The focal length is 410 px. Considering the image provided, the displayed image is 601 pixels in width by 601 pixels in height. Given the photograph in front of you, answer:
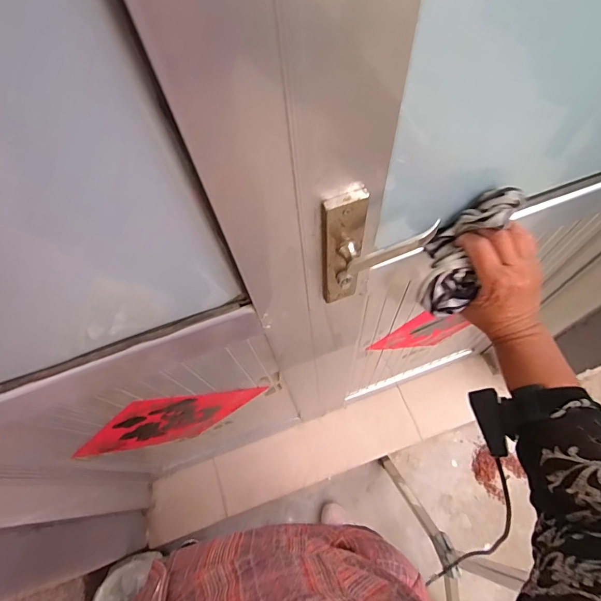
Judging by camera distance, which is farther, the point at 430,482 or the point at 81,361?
the point at 430,482

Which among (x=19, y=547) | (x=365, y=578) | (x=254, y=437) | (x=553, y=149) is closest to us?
(x=365, y=578)

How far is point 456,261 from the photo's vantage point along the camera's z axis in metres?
0.42

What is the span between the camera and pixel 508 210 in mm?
398

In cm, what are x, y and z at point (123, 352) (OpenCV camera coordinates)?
(-18.5, 5.4, 42.7)

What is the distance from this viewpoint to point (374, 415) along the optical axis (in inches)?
46.56

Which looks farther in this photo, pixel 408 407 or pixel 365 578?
pixel 408 407

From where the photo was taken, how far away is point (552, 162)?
801 mm

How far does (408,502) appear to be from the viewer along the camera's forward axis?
3.645 feet

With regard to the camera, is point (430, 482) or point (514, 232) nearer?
point (514, 232)

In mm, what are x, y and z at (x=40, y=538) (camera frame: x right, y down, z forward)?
(-449, 412, 704)

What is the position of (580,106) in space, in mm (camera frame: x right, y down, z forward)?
(512, -356, 746)

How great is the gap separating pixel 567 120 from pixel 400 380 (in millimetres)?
721

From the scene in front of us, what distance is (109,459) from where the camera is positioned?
1.03 metres

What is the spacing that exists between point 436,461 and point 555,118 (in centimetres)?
94.0

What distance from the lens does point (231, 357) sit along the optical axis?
0.55 metres

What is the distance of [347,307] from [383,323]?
171 mm

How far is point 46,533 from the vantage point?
2.370 ft

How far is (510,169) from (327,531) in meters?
0.78

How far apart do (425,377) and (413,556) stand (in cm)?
48.0

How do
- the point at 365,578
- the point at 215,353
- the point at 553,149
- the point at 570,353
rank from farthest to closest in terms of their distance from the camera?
the point at 570,353 → the point at 553,149 → the point at 215,353 → the point at 365,578

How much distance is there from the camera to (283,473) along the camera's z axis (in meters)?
1.13

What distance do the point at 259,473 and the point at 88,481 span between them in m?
0.45
